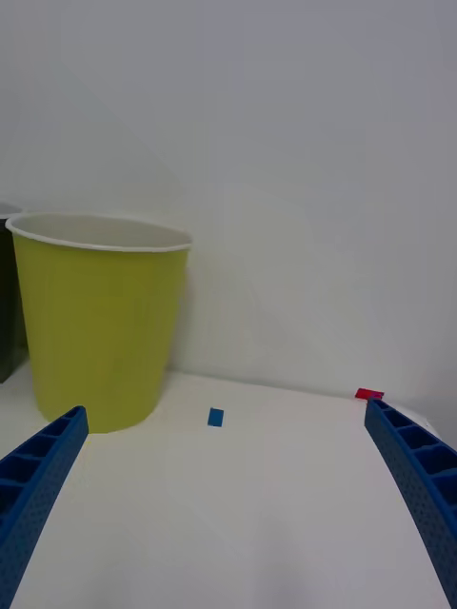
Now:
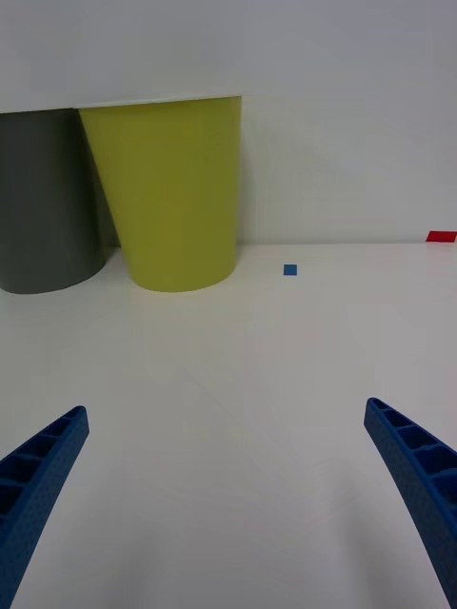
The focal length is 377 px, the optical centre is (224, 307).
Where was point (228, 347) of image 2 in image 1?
[126, 534]
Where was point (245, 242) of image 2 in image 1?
[175, 368]
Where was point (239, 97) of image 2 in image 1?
[189, 248]
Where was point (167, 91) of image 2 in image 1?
[120, 212]
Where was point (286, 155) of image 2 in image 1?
[230, 294]
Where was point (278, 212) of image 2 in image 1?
[214, 346]
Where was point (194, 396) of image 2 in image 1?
out of view
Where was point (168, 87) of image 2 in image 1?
[123, 208]
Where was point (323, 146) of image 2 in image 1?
[267, 293]
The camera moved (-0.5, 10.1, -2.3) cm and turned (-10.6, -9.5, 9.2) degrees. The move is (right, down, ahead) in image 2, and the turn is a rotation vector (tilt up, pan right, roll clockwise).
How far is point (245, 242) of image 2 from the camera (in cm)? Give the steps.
Match in image 1: (175, 368)
Lens distortion: small
Without the rotation = (175, 368) rotated by (10.6, 9.5, -9.2) degrees = (243, 300)
Shift in y = 300 - 242 = 58 px
Pixels from centre = 300 - 307 = -7 px
Depth = (focal length × move down - pixels from centre × move ahead) / shift = (377 × 10.1 - (-7) × (-2.3)) / 58 = (3807.7 - 16.1) / 58 = 3791.6 / 58 = 65.4 cm
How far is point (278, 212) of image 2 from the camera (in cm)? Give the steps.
Match in image 1: (214, 346)
Lens distortion: small
Without the rotation = (214, 346) rotated by (10.6, 9.5, -9.2) degrees = (278, 272)
Shift in y = 272 - 212 = 60 px
Pixels from centre = 272 - 307 = -35 px
Depth = (focal length × move down - pixels from centre × move ahead) / shift = (377 × 10.1 - (-35) × (-2.3)) / 60 = (3807.7 - 80.5) / 60 = 3727.2 / 60 = 62.1 cm
